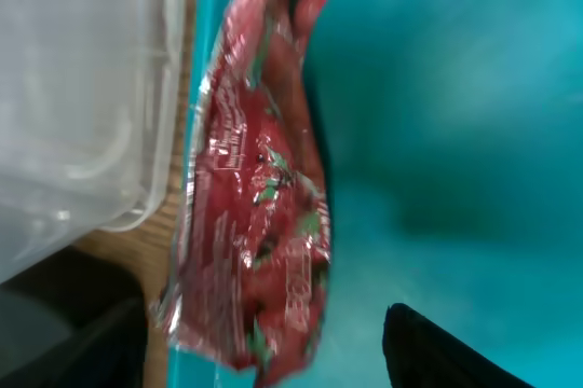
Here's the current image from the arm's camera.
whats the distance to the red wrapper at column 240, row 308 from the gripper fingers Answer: 0.9 in.
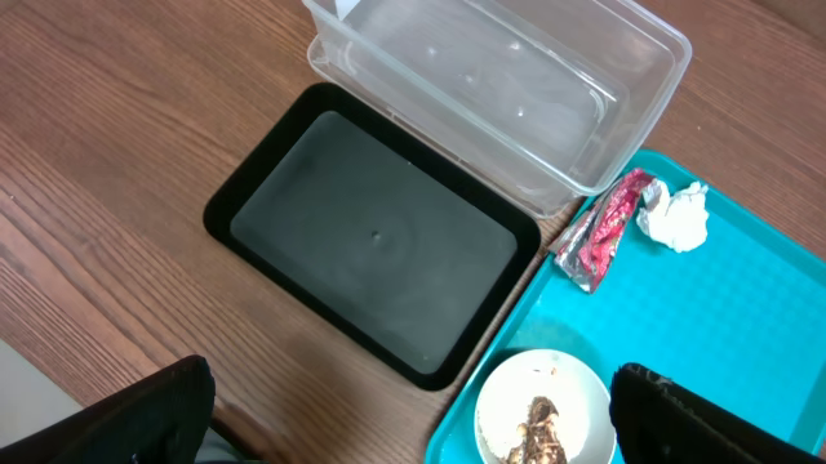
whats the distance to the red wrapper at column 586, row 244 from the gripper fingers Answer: 13.8 in.
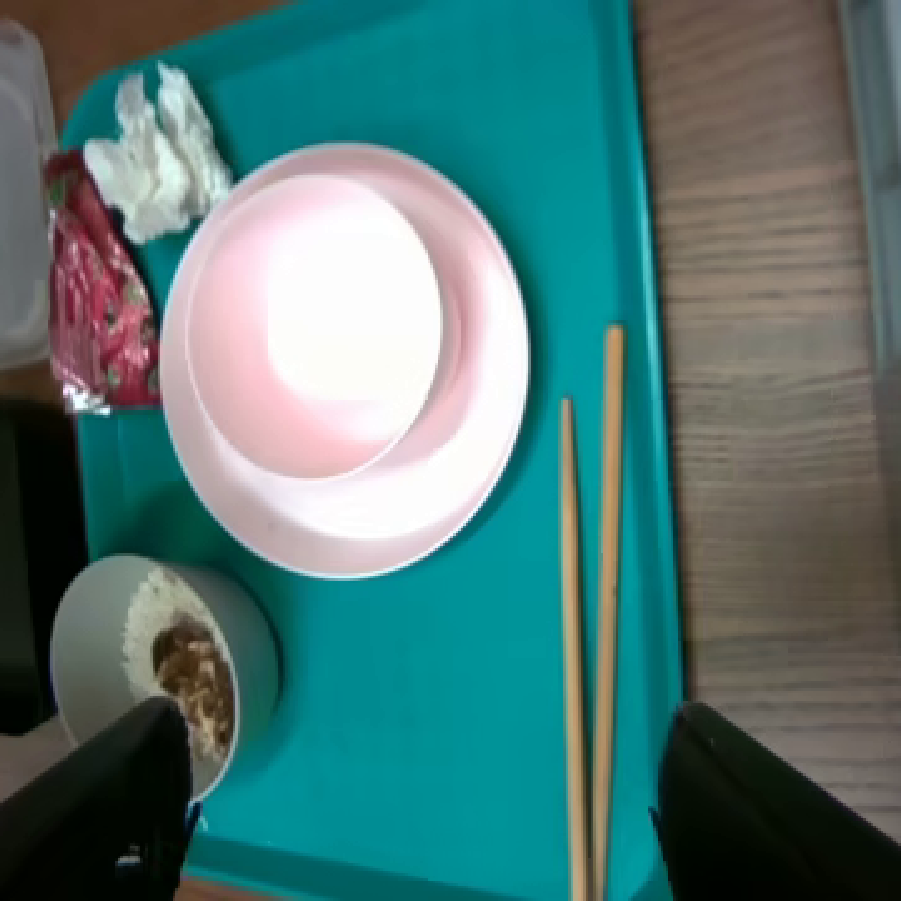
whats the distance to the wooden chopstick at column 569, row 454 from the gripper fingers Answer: 9.3 in.
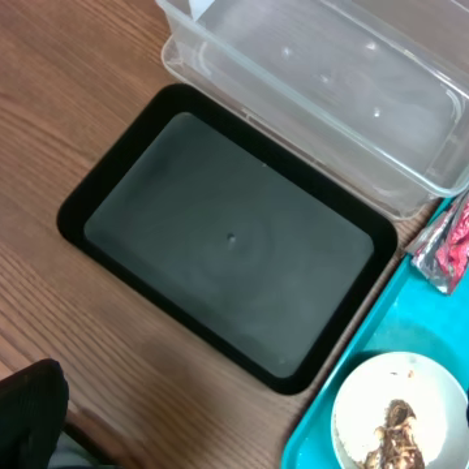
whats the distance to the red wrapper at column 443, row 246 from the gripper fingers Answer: 13.8 in.
